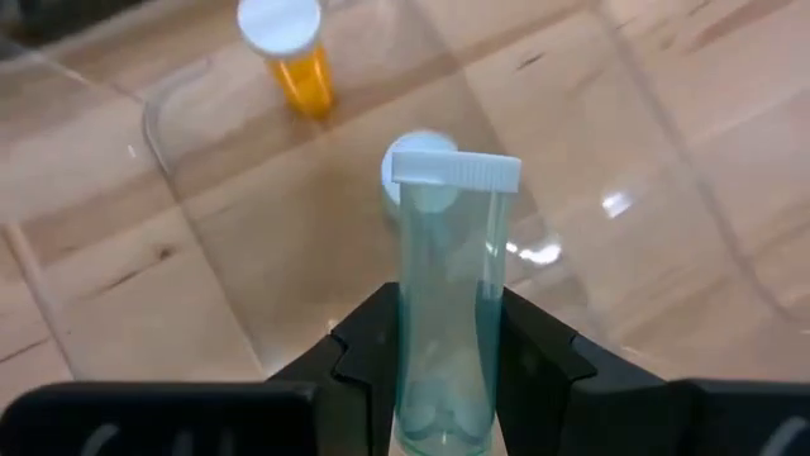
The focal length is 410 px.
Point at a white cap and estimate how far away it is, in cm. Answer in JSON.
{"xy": [280, 23], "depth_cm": 12.5}
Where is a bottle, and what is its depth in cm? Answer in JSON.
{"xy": [451, 238], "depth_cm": 8.4}
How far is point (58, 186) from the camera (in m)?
0.187
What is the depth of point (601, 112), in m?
0.208
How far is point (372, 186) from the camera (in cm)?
19.7
